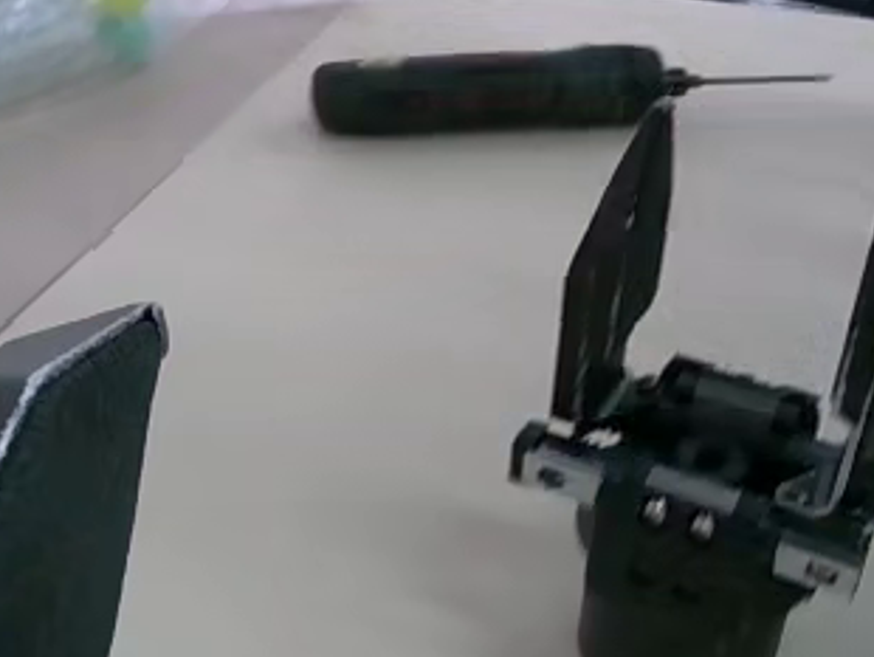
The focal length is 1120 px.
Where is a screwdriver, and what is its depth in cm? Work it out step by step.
Pixel: (587, 86)
Endpoints: (569, 50), (574, 128)
Apparent size = √((574 - 569)² + (128 - 50)²) = 78 px
Real size ≈ 3.8 cm
Depth = focal length · real size / apparent size = 1120 · 3.8 / 78 = 54.6 cm
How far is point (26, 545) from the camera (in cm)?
7.1
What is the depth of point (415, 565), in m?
0.295
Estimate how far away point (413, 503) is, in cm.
31.6
